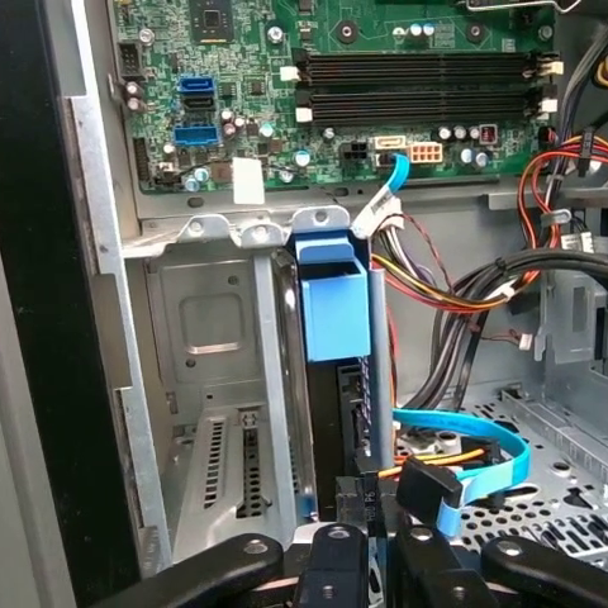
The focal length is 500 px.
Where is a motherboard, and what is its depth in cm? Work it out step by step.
Position in the image: (319, 89)
Endpoints: (122, 96), (555, 96)
Size in the image = 555 - 122 = 433 px
True size ≈ 23.8 cm
Distance = focal length × true size / size in the image = 500 × 23.8 / 433 = 27.5 cm
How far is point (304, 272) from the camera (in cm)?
15.5
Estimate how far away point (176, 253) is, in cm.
29.7
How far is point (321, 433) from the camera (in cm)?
17.0
